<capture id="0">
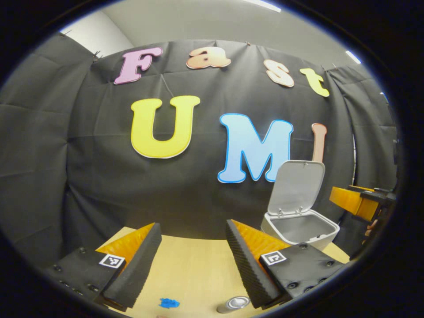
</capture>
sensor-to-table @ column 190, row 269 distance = 15.6 in.
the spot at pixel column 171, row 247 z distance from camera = 20.9 in.
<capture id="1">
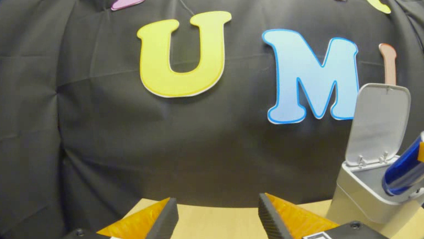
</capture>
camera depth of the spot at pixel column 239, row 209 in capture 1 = 23.0 in.
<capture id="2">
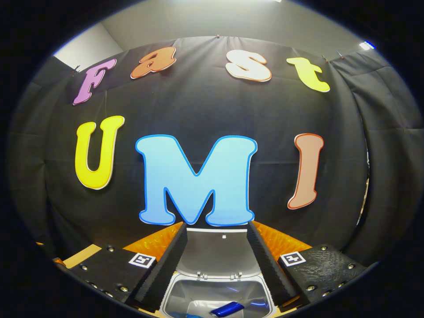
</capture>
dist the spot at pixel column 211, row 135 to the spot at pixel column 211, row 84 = 8.4 in.
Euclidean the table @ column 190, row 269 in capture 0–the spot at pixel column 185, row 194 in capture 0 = 15.4 in.
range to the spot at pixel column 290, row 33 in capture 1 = 19.5 in.
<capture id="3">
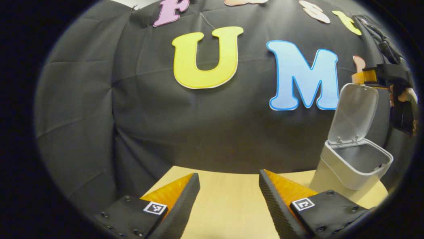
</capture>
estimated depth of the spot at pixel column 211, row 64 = 20.5 in.
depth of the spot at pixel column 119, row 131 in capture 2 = 15.5 in.
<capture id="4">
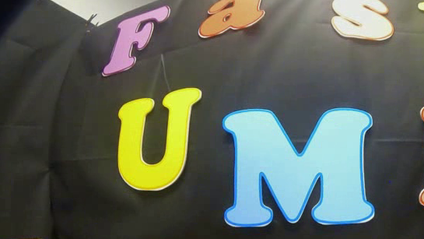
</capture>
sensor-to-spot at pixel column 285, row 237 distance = 18.8 in.
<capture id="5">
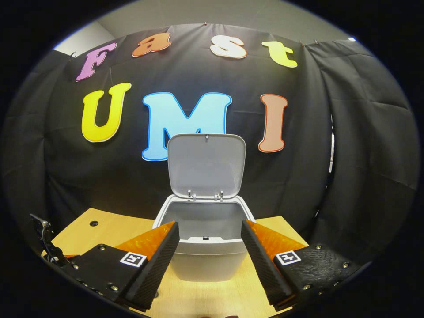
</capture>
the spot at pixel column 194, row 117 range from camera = 19.6 in.
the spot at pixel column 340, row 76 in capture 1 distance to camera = 18.7 in.
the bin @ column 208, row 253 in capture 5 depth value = 7.8 in.
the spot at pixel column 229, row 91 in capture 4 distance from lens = 25.4 in.
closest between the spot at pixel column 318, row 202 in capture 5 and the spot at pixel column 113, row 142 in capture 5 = The spot at pixel column 113, row 142 in capture 5.
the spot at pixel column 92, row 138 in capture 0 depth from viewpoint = 22.7 in.
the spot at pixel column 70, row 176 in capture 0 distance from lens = 21.6 in.
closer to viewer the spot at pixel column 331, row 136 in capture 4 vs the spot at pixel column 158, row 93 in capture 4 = The spot at pixel column 331, row 136 in capture 4.
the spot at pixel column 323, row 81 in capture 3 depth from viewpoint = 15.4 in.
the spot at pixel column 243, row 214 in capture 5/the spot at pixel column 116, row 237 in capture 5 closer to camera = The spot at pixel column 243, row 214 in capture 5.
